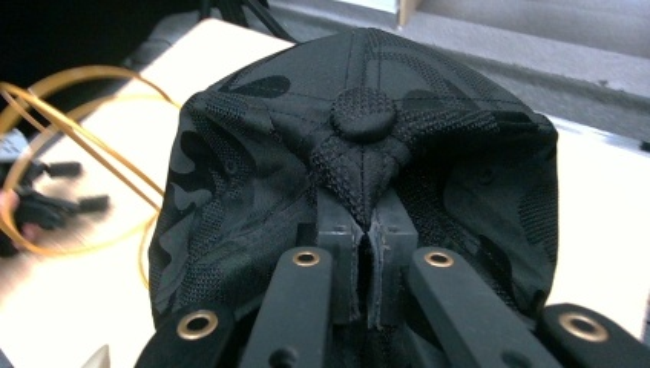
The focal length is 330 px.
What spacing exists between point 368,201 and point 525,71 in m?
1.519

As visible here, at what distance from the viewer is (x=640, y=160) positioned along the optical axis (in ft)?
1.322

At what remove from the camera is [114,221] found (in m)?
0.457

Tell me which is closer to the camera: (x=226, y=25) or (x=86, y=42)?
(x=226, y=25)

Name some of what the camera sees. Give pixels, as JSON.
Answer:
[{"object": "round top button", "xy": [364, 115]}, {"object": "black camouflage cap", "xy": [361, 190]}]

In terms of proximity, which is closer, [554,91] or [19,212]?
[19,212]

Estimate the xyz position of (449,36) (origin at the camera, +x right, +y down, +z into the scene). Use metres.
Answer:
(0.559, -0.659, 1.465)

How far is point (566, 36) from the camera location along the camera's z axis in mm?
1367

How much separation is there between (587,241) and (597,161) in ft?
0.375

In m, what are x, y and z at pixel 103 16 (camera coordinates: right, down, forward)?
(-0.899, -0.690, 1.348)

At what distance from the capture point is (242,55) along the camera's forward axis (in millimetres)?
608

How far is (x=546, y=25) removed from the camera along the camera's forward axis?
1.416 m

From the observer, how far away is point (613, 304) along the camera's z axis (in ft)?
1.068

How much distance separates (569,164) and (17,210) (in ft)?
2.207

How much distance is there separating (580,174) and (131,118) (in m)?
0.667

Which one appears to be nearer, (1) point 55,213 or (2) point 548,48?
(1) point 55,213

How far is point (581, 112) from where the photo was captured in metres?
1.228

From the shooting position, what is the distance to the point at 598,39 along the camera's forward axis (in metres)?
1.332
